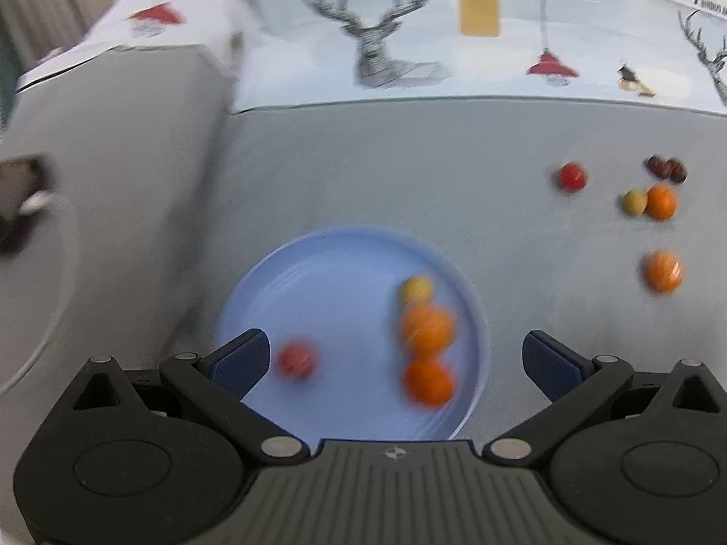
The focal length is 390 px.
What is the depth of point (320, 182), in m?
0.389
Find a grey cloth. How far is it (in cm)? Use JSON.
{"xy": [128, 126], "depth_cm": 25.5}
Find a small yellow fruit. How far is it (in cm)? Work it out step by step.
Location: (417, 289)
Edge pixels: (398, 292), (433, 286)
Size in the image = √((433 − 398)² + (292 − 286)²) = 36 px
True size ≈ 2.8 cm
Depth = focal length × true size ÷ size in the image = 390 × 2.8 ÷ 36 = 30.3 cm
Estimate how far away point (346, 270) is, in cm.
32.1
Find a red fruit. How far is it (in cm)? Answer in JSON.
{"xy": [298, 355], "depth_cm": 26.1}
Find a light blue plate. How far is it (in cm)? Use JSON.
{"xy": [327, 287], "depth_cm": 31.4}
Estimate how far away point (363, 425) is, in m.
0.255
